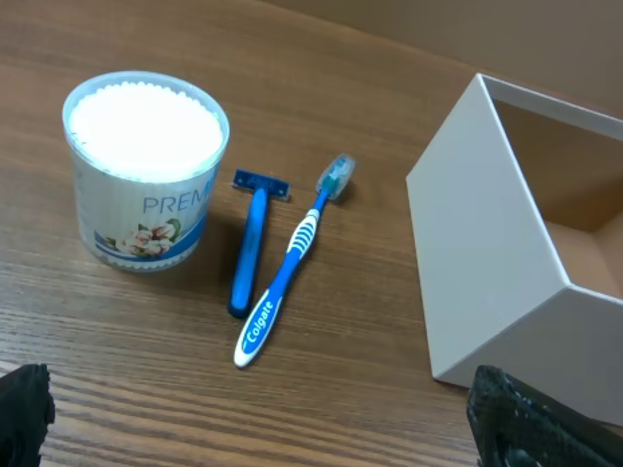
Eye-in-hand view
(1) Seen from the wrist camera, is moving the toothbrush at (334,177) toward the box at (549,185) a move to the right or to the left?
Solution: Right.
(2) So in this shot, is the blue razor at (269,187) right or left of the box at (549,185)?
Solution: Left.
